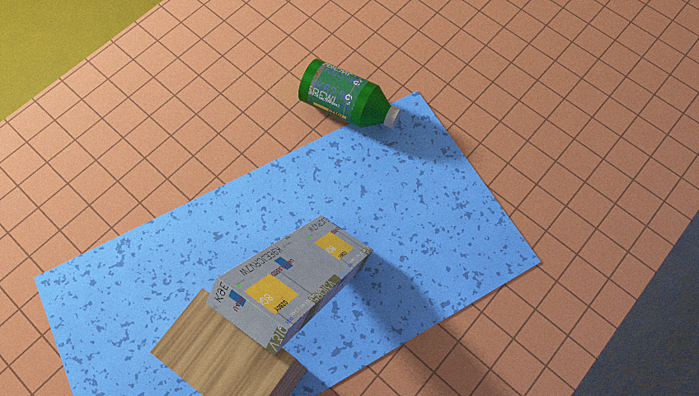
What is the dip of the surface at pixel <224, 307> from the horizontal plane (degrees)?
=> Approximately 42 deg.
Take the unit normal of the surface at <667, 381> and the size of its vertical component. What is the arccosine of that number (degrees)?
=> Approximately 90 deg.
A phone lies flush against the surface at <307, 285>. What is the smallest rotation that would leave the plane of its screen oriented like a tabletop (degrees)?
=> Approximately 48 deg.
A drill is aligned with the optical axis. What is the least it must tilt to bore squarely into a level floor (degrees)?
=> Approximately 22 deg.
